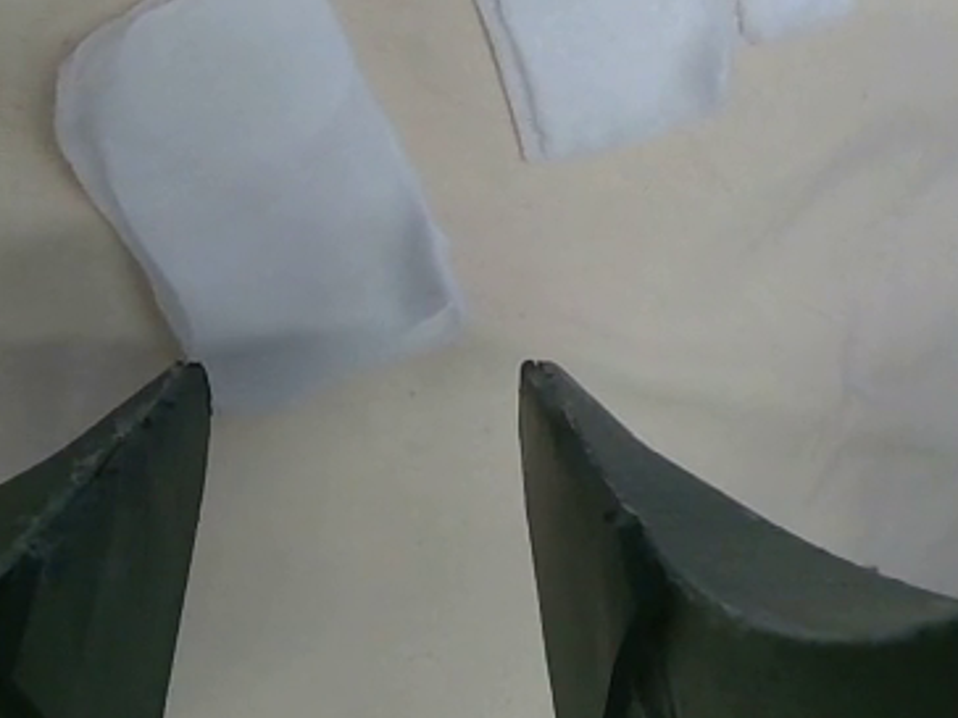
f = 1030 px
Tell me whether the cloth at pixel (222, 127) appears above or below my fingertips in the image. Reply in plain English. In the image, the cloth at pixel (222, 127) is above the fingertips.
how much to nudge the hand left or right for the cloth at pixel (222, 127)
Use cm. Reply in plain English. Centering the tool tip on the cloth at pixel (222, 127) calls for a sideways translation of 2.4 centimetres to the left.
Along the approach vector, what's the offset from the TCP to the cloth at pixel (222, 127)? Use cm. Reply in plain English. The remaining forward travel before the fingers are even with the cloth at pixel (222, 127) is 3.9 centimetres.
